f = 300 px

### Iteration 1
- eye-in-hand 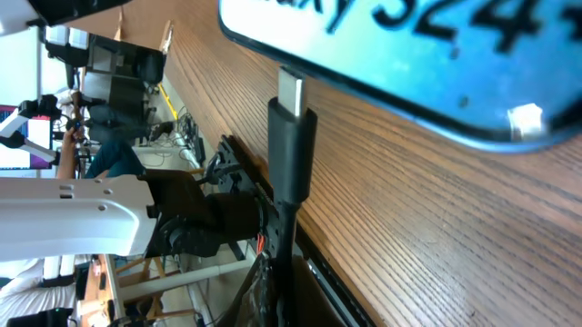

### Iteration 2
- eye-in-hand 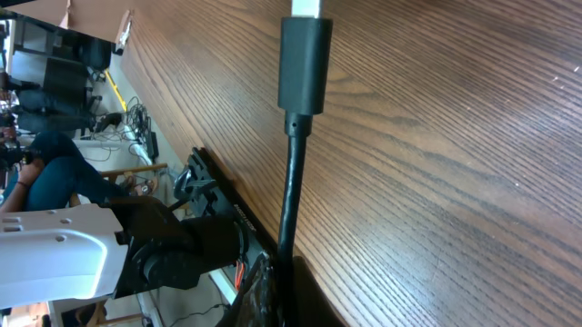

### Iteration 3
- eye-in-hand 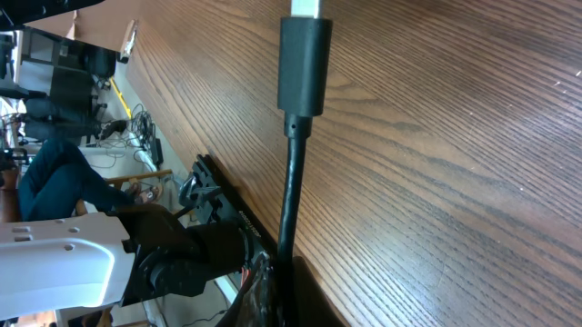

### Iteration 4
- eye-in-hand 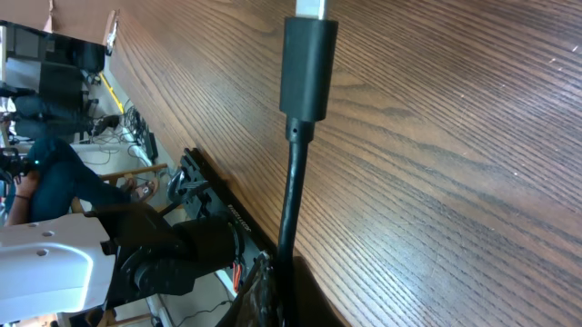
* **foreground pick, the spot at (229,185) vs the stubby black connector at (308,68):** The stubby black connector at (308,68).
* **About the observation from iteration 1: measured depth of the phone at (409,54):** 4 cm.
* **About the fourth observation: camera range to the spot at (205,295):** 185 cm.
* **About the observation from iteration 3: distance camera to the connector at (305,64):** 8 cm.
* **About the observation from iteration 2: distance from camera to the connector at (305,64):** 8 cm.
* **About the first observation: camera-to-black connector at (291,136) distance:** 7 cm.
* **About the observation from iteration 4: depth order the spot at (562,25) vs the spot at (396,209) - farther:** The spot at (396,209).
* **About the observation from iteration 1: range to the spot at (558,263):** 18 cm.
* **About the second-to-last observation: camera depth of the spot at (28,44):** 289 cm.
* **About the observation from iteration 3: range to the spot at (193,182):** 44 cm.
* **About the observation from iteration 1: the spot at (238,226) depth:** 35 cm.
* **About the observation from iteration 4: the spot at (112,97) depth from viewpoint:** 292 cm.
